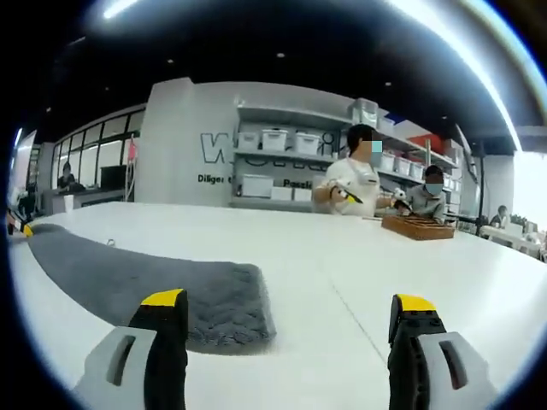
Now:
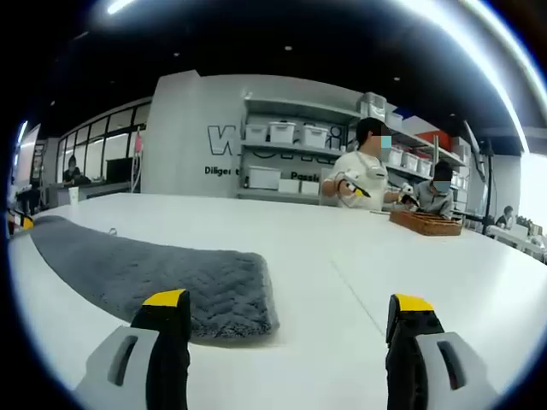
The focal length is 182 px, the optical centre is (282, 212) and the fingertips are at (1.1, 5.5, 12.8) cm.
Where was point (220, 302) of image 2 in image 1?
[220, 313]
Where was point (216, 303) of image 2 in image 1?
[216, 314]
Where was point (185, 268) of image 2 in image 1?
[183, 279]
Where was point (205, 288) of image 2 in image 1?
[204, 299]
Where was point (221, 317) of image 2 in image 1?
[222, 326]
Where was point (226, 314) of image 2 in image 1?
[226, 324]
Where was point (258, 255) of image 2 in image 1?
[254, 266]
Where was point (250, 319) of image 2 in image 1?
[249, 328]
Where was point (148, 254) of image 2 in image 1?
[146, 266]
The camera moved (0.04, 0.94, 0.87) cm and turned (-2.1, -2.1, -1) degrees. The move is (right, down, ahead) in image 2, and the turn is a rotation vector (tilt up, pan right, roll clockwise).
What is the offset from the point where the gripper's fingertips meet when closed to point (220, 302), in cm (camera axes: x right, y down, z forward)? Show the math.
In image 1: (220, 313)
Lens distortion: too large to triangulate
Depth ≈ 15.2 cm
Right of the camera ≈ -6.0 cm
Down from the camera ≈ 8.7 cm
From the fingertips = (right, down, depth) - fingertips = (-6.0, 8.7, 15.2) - (1.1, 5.5, 12.8) = (-7.1, 3.2, 2.4) cm
Would closing now pinch that exact spot? no
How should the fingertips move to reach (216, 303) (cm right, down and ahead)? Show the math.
In image 1: (216, 314)
Lens distortion: too large to triangulate
Depth ≈ 15.0 cm
Right of the camera ≈ -6.3 cm
Down from the camera ≈ 8.7 cm
From the fingertips = (right, down, depth) - fingertips = (-6.3, 8.7, 15.0) - (1.1, 5.5, 12.8) = (-7.4, 3.2, 2.2) cm
Would closing now pinch that exact spot? no
